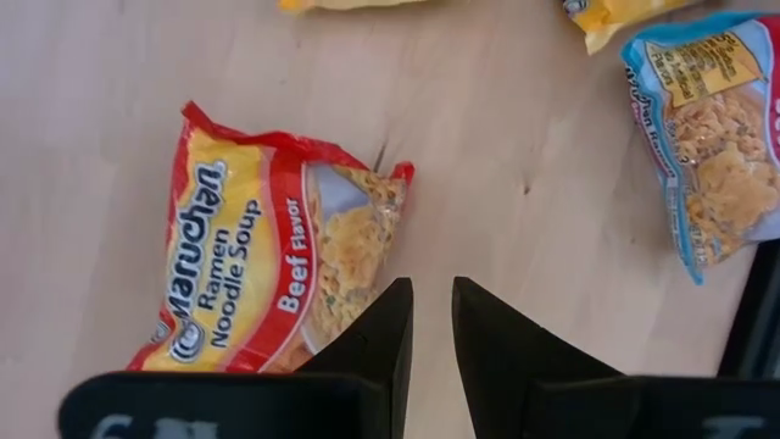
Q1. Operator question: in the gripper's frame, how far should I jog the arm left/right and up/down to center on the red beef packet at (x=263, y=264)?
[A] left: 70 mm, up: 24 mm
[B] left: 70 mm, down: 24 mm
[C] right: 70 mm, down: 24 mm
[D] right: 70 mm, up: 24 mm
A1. [B] left: 70 mm, down: 24 mm

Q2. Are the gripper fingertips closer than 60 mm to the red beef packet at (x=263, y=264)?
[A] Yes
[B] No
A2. [B] No

